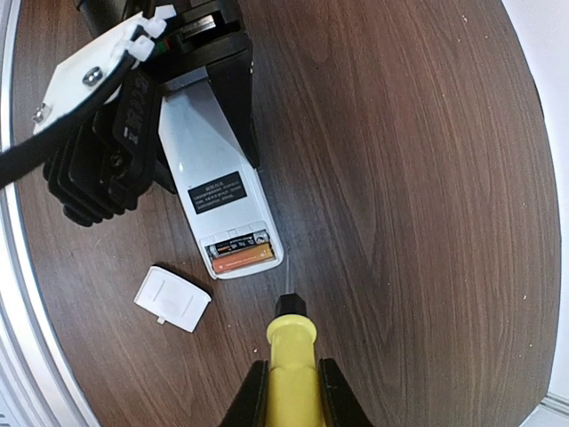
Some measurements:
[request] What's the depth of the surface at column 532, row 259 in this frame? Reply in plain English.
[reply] The depth is 13.9 inches.
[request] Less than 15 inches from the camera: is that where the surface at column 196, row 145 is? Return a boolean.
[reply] True
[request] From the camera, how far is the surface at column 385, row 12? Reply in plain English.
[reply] 10.6 inches or so.
